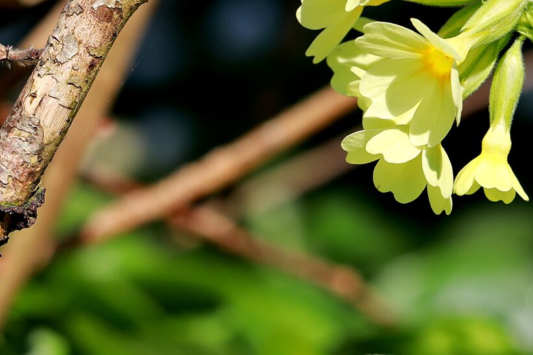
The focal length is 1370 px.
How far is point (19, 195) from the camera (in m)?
0.180
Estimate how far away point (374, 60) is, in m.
0.189
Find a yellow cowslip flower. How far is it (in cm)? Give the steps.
Position in the image: (497, 134)
Opposite edges: (487, 196), (518, 37)
Size in the image = √((518 - 487)² + (196 - 37)²) = 162 px
Real size ≈ 2.3 cm
Depth = focal length · real size / size in the image = 1370 · 2.3 / 162 = 19.5 cm
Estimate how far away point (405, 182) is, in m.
0.192
